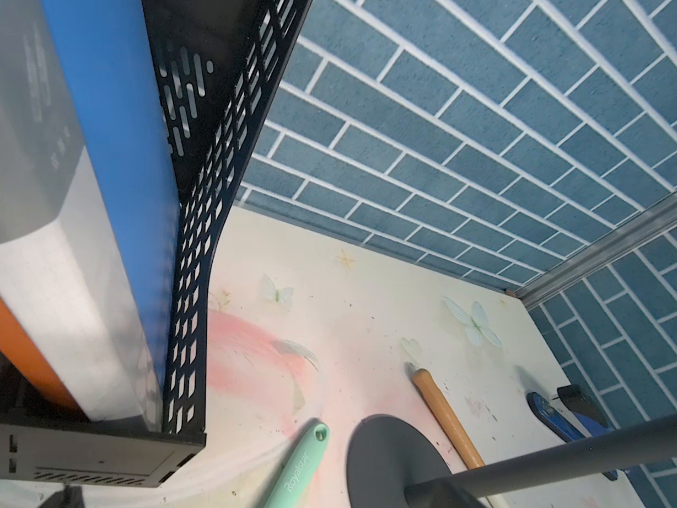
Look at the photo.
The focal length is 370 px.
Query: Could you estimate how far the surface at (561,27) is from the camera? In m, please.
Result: about 0.433 m
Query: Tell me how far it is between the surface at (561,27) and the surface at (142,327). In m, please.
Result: about 0.467 m
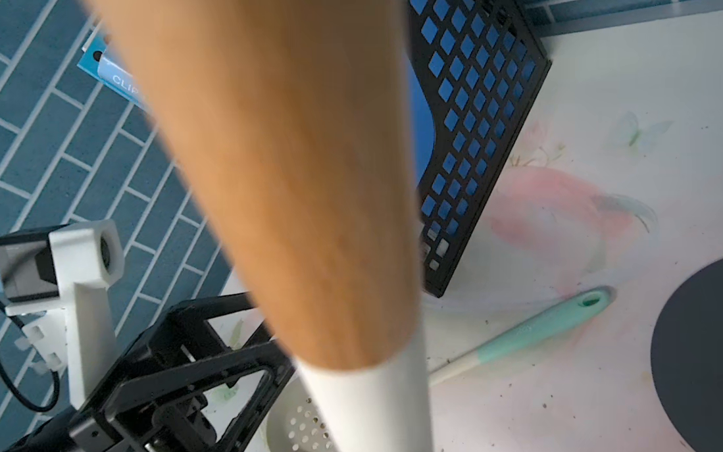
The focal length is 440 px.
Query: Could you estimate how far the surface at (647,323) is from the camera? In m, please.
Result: about 0.303 m
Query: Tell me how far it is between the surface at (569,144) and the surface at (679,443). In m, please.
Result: about 0.245 m
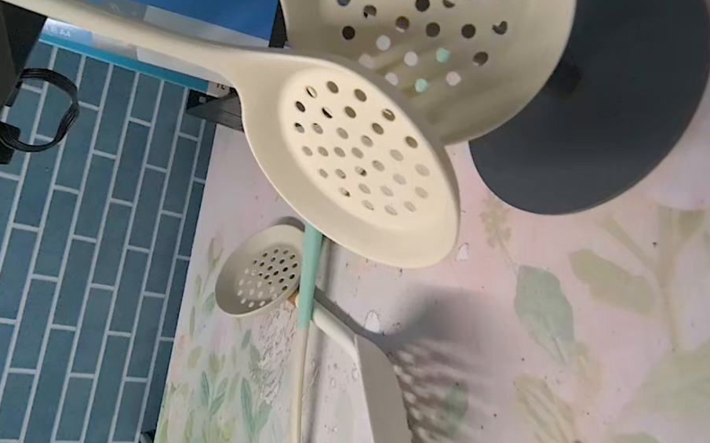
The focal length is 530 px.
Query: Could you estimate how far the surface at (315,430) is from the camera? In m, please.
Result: about 0.451 m
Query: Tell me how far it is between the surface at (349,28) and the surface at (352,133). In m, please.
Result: about 0.041 m
